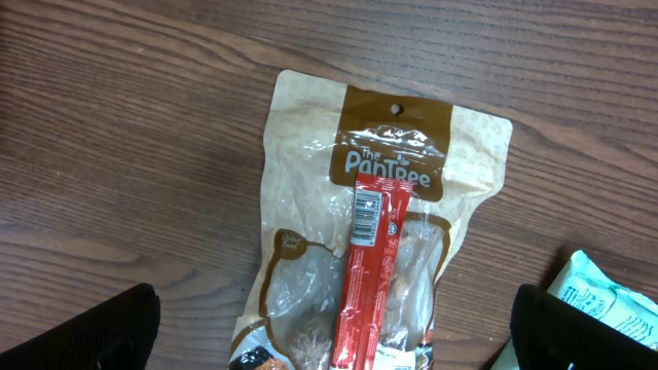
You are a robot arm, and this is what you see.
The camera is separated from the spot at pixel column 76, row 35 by 0.21 metres.
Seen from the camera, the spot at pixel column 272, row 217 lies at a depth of 0.22 metres.
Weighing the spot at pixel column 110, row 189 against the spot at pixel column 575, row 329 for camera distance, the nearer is the spot at pixel column 575, row 329.
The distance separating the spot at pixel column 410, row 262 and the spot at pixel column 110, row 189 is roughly 0.21 metres.
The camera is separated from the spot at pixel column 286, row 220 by 0.22 metres.
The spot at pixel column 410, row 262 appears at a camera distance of 0.21 metres.
